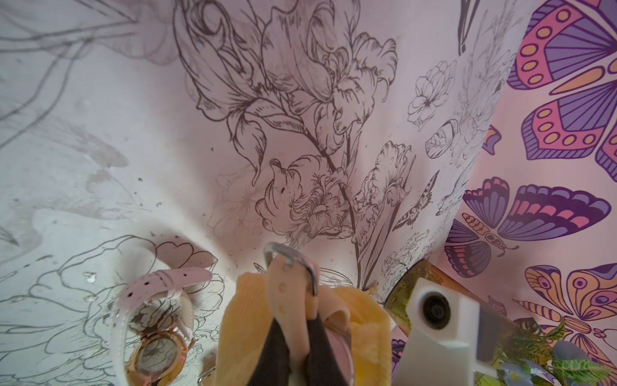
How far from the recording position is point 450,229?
19.67 inches

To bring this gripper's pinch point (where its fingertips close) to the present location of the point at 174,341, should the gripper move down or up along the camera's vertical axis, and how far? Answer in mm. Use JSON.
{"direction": "down", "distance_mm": 44}

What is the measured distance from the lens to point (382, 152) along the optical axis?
0.647ft

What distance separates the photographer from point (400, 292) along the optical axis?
17.92 inches

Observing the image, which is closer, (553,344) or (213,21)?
(213,21)

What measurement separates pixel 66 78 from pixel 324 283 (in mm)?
256

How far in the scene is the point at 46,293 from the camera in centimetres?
9.8

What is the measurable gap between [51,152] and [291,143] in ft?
0.340

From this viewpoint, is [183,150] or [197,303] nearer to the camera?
[183,150]

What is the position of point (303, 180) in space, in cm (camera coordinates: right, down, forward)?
(0.4, -0.6, 15.7)

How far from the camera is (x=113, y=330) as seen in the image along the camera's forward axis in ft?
0.323

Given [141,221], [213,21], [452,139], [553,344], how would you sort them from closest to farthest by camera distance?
1. [213,21]
2. [141,221]
3. [452,139]
4. [553,344]

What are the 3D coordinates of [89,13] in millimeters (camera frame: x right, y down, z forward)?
(-66, -52, 68)

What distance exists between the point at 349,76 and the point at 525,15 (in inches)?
9.82

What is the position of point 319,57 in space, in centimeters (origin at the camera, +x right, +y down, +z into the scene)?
(1.2, -6.8, 11.9)

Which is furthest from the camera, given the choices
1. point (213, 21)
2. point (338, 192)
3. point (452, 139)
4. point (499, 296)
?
point (499, 296)

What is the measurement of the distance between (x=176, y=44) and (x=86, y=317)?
13.7 cm

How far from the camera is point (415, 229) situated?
355 millimetres

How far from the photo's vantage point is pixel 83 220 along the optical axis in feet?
0.306

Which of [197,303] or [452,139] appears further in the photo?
[452,139]

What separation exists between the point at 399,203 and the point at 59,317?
300mm

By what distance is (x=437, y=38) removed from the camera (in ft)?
0.547

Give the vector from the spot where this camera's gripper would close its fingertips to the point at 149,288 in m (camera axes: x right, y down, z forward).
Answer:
(-0.071, -0.006, 0.008)

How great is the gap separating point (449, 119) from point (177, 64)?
0.267 meters

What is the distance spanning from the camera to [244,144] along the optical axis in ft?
0.389

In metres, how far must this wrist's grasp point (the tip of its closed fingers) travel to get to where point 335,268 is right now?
0.169

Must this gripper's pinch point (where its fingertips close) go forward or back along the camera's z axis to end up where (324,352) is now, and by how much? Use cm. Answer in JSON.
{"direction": "back", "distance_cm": 3.0}
